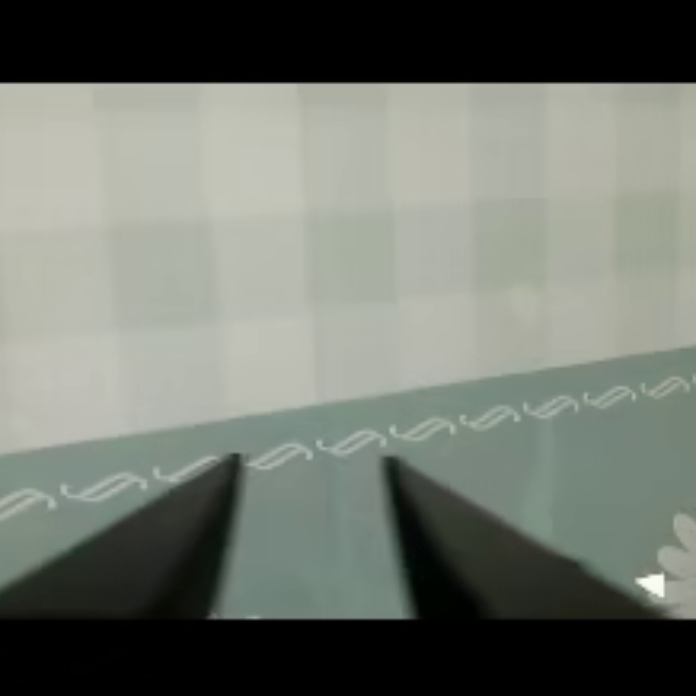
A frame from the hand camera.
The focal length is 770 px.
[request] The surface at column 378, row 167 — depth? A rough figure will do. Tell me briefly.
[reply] Close to 32 cm.
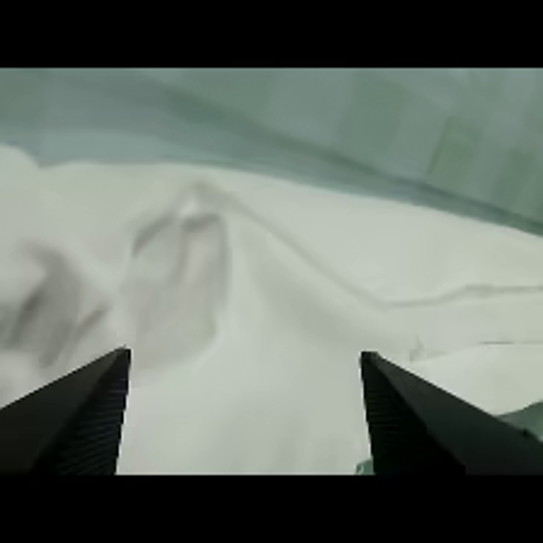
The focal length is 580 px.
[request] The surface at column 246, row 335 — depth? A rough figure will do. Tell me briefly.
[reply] Close to 27 cm.
